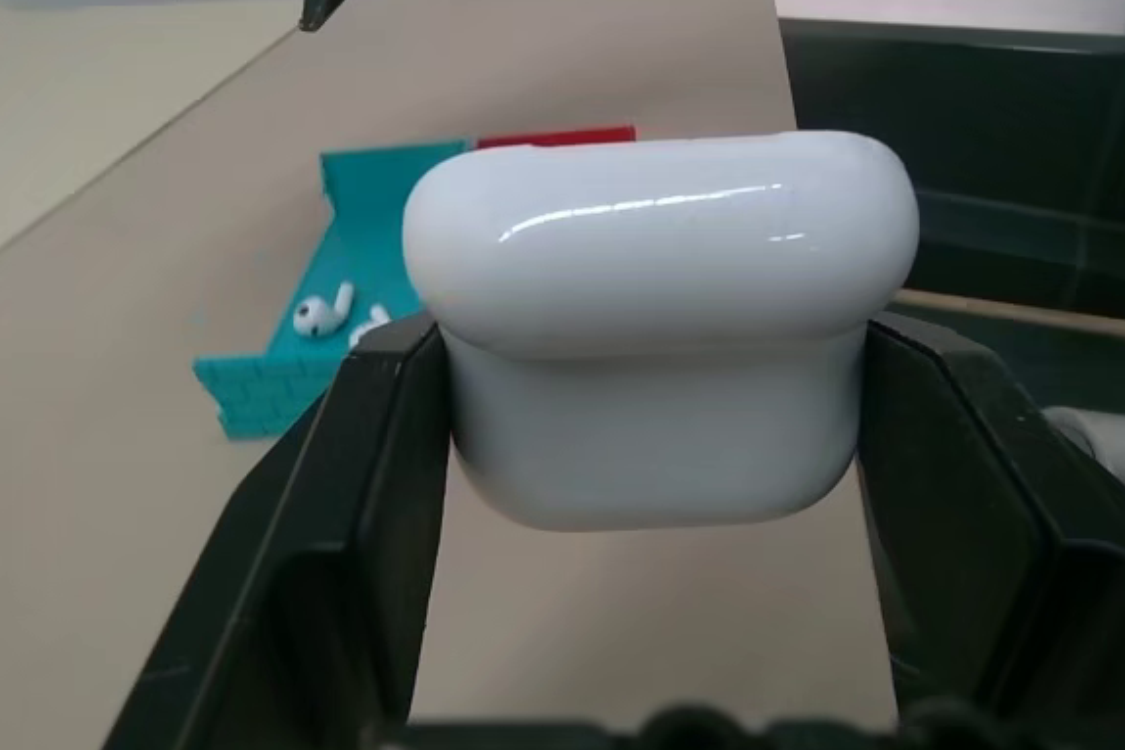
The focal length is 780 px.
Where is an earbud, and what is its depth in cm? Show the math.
Pixel: (315, 318)
Edge pixels: (295, 326), (350, 302)
Apparent span = sqrt((350 - 295)^2 + (326 - 302)^2) = 60 px
True span ≈ 2.2 cm
Depth = focal length * true span / apparent span = 780 * 2.2 / 60 = 28.6 cm
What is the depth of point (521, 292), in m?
0.073
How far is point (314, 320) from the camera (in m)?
0.274
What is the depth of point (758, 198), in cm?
7.4
